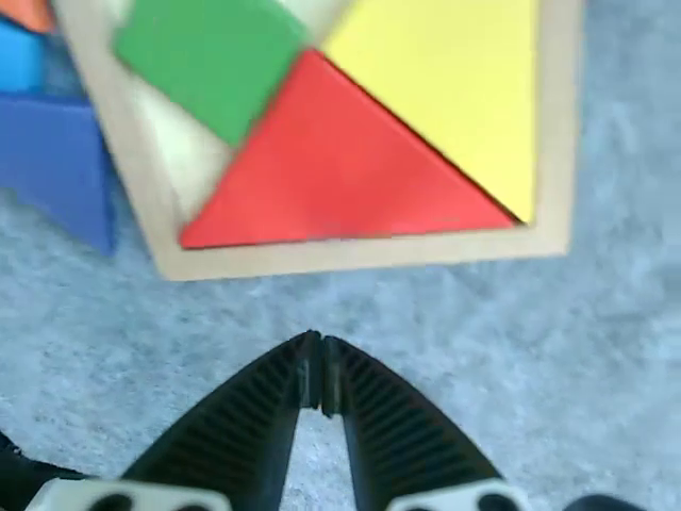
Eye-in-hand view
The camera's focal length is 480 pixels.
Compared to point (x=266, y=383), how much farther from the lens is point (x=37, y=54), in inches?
0.8 in
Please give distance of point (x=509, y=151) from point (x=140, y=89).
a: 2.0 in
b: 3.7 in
b
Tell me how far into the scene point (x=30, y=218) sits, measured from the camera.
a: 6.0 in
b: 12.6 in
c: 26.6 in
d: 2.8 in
a
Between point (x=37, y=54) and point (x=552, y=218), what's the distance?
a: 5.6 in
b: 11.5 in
a
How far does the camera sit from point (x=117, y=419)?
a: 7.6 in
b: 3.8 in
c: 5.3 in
a
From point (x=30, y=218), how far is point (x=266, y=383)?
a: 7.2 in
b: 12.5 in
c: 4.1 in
c
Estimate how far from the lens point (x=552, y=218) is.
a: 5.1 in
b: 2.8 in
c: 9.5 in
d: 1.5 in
a
